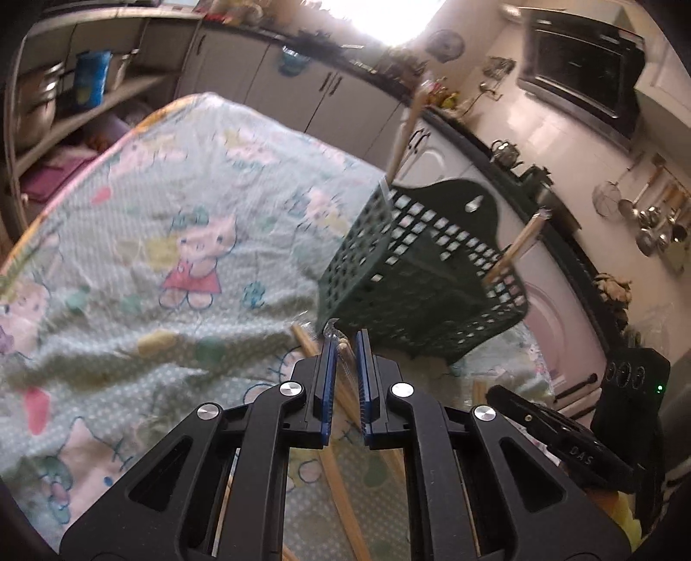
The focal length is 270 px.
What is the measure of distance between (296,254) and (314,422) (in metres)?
0.21

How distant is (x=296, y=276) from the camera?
0.25m

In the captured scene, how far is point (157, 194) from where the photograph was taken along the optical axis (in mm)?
222

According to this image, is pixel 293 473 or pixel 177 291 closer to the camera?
pixel 293 473

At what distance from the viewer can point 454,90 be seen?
161.7 cm

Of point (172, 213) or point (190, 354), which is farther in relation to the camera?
point (172, 213)

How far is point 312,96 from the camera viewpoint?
1236mm

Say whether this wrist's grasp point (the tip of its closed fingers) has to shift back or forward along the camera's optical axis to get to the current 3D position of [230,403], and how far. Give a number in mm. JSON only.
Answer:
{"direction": "forward", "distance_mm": 20}

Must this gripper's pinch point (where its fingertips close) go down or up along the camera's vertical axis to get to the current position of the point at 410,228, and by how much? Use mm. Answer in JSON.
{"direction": "up", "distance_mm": 77}

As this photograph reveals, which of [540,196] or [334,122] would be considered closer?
[540,196]

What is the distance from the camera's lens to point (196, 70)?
0.96 m

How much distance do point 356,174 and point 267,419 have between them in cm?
48.2

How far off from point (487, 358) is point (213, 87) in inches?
65.86

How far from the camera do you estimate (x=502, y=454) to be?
4.7 cm

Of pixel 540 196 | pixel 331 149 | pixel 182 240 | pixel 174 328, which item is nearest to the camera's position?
pixel 174 328

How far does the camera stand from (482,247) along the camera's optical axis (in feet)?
0.82

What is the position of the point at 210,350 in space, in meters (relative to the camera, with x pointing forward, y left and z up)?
(0.161, 0.092, -0.051)

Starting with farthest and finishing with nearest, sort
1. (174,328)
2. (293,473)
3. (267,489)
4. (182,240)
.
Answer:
1. (182,240)
2. (174,328)
3. (293,473)
4. (267,489)

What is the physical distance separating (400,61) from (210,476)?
2.16 metres

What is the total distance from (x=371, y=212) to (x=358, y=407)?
0.15 meters

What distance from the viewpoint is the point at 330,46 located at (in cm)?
105.3

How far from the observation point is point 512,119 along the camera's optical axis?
3.893ft

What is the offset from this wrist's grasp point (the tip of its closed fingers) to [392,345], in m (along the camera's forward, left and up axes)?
(0.120, -0.046, -0.033)

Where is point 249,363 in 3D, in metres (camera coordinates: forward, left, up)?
(0.176, 0.069, -0.063)

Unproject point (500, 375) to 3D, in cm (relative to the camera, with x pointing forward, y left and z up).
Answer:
(30.3, -21.4, -13.8)

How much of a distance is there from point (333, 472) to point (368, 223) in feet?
0.60

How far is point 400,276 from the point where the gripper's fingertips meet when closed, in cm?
6.7
